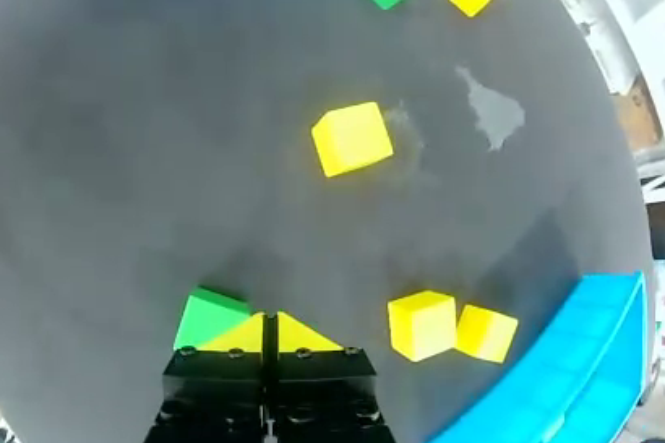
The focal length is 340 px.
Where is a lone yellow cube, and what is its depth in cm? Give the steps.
Position in the image: (352, 137)
Endpoints: (341, 107), (361, 167)
Apparent size = √((361 − 341)² + (167 − 107)²) = 63 px
True size ≈ 3.2 cm
Depth = focal length × true size ÷ apparent size = 340 × 3.2 ÷ 63 = 17.3 cm
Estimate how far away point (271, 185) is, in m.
0.187
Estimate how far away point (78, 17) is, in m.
0.182
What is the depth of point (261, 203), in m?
0.185
